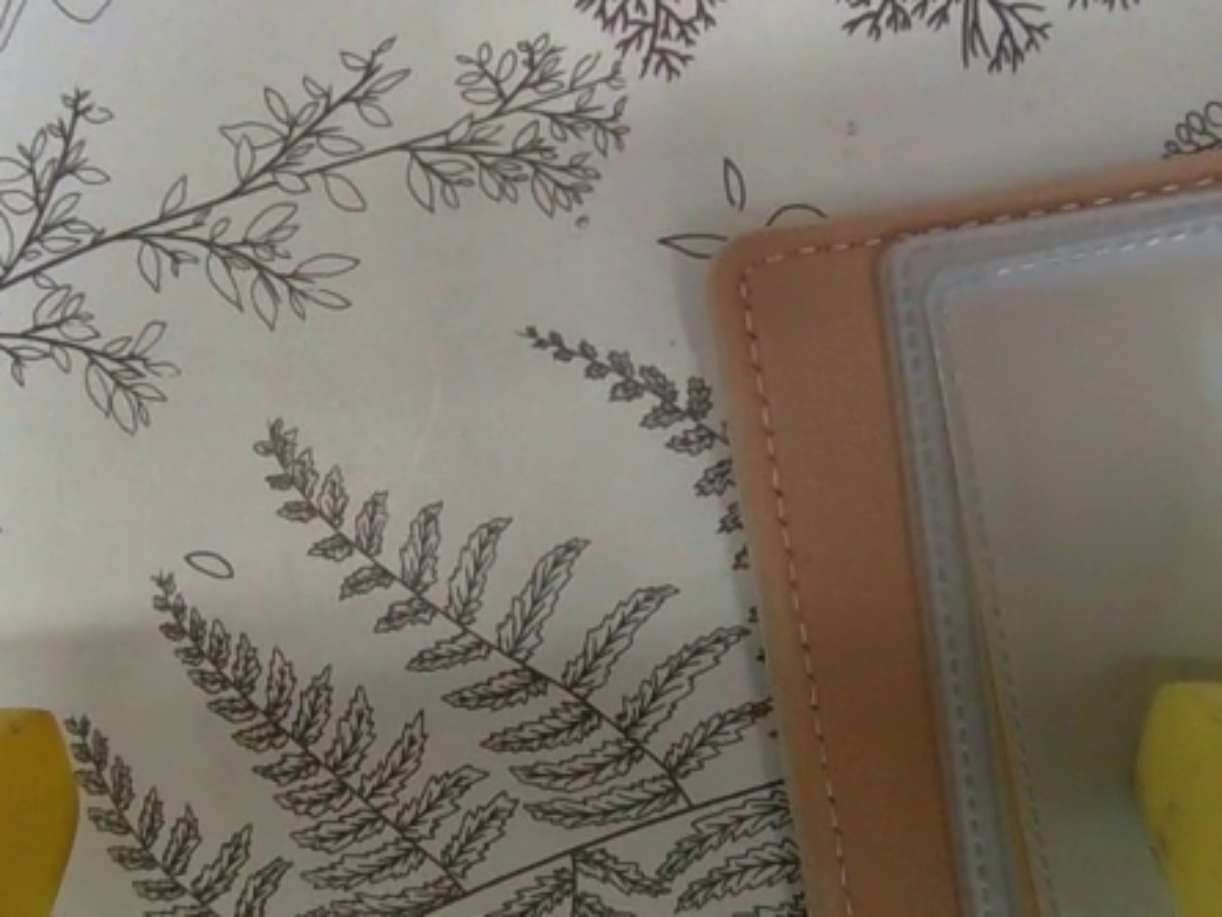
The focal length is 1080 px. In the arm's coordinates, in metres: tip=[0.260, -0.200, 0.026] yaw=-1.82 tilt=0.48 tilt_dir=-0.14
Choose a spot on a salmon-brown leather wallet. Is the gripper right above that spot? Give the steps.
Salmon-brown leather wallet: at (807, 359)
Going straight down, the gripper lands at: (609, 707)
Error right in the picture ≈ 0.020 m
Error up in the picture ≈ 0.035 m
Picture right, in the arm's axes = (cos(yaw), sin(yaw)) = (cos(-1.82), sin(-1.82)) = (-0.247, -0.969)
Picture up, in the arm's axes = (-sin(yaw), cos(yaw)) = (0.969, -0.247)
Move = error right · picture right + error up · picture up = 0.020 · (-0.247, -0.969) + 0.035 · (0.969, -0.247) = (0.029, -0.028) m
New position = tip + move = (0.260, -0.200) + (0.029, -0.028) = (0.289, -0.228) m
Distance to move = √(0.029² + (-0.028)²) = 0.040 m
Lined up (within 0.02 m)? 0.040 ≥ 0.02, so no
